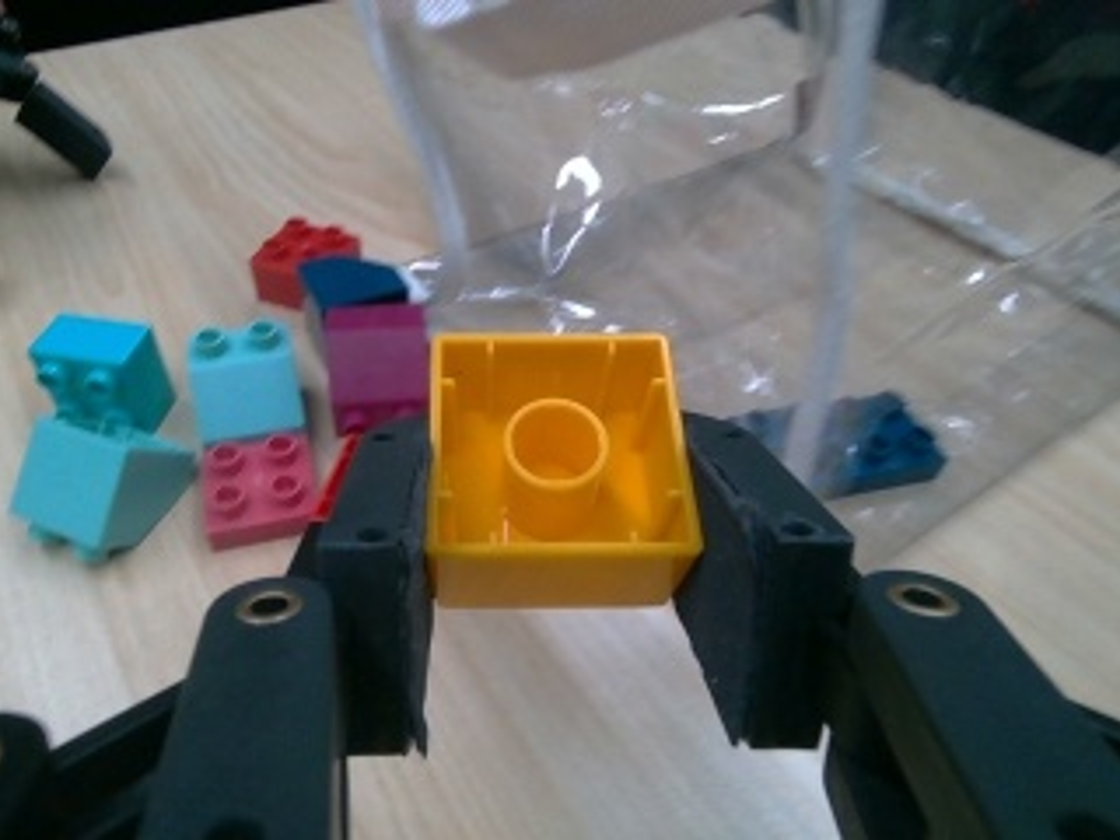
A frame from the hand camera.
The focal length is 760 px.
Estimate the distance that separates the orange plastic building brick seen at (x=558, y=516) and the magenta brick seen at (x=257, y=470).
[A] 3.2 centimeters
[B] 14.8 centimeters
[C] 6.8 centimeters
B
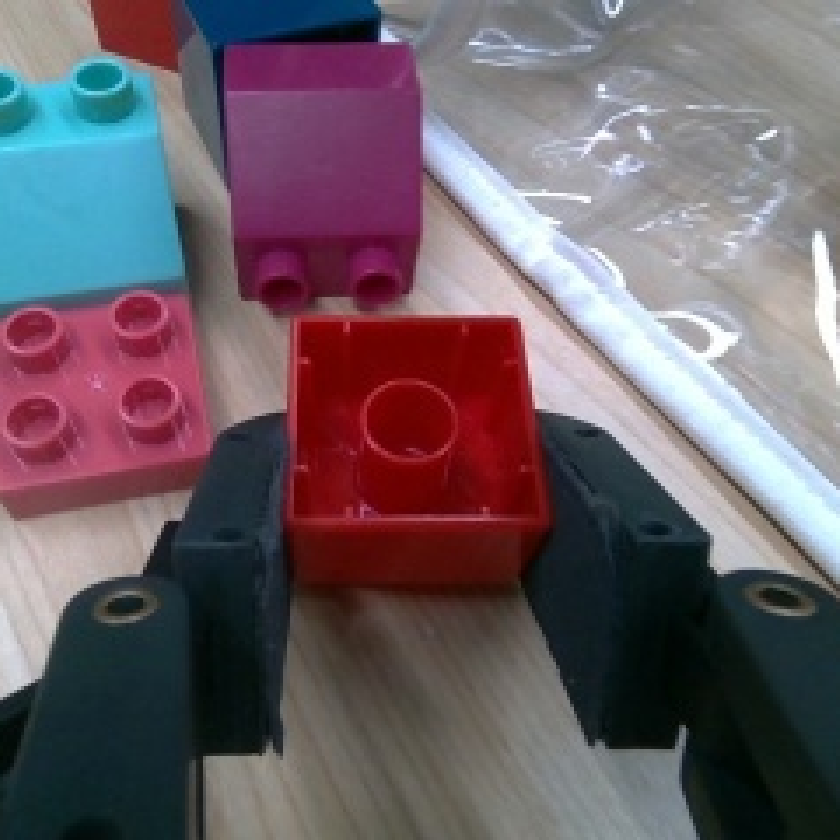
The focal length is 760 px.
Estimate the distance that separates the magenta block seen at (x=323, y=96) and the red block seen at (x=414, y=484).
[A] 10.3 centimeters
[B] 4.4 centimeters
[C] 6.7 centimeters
C
